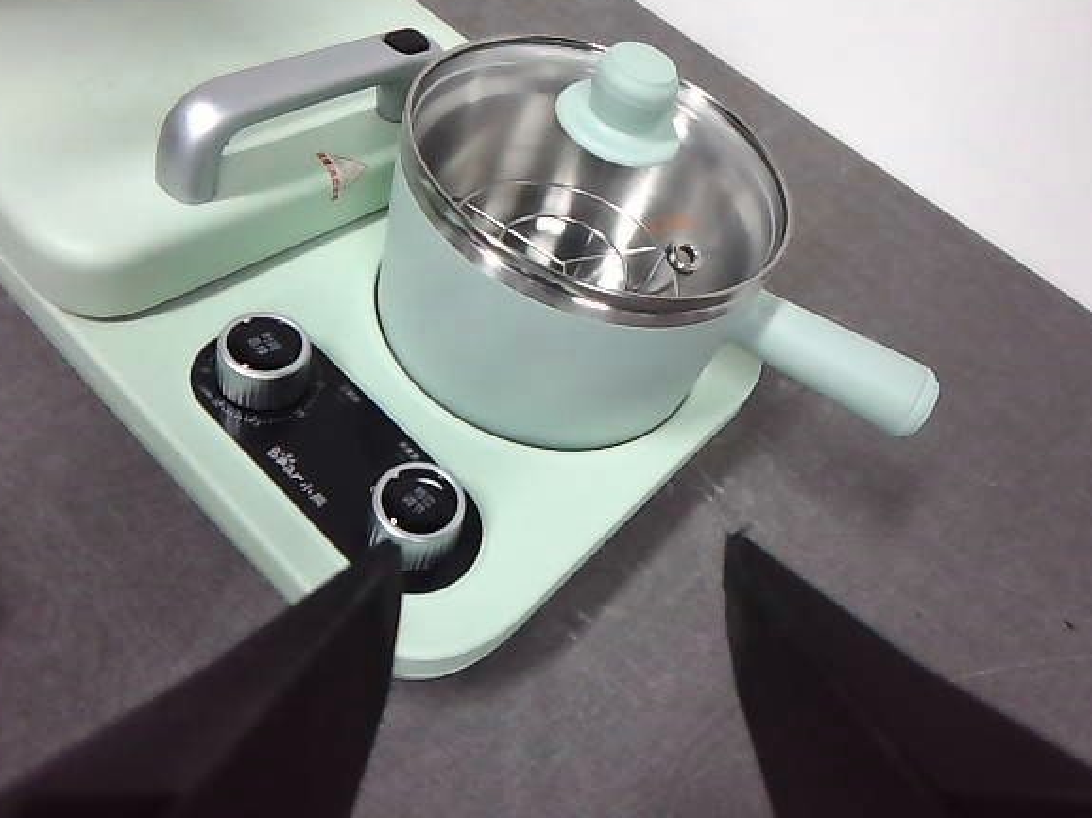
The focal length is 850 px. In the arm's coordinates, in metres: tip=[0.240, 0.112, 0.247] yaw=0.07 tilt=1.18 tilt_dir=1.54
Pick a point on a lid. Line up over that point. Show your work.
Lid: at (586, 174)
Spot straight below the gripper: below the picture
Error right in the picture ~ 0.026 m
Error up in the picture ~ 0.222 m
Picture right, in the arm's axes = (cos(yaw), sin(yaw)) = (cos(0.07), sin(0.07)) = (0.998, 0.070)
Picture up, in the arm's axes = (-sin(yaw), cos(yaw)) = (-0.070, 0.998)
Move = error right * picture right + error up * picture up = 0.026 * (0.998, 0.070) + 0.222 * (-0.070, 0.998) = (0.010, 0.223) m
New position = tip + move = (0.240, 0.112) + (0.010, 0.223) = (0.250, 0.335) m
Distance to move = sqrt(0.010**2 + 0.223**2) = 0.223 m
Already lined up (within 0.02 m)? 0.223 >= 0.02, so no
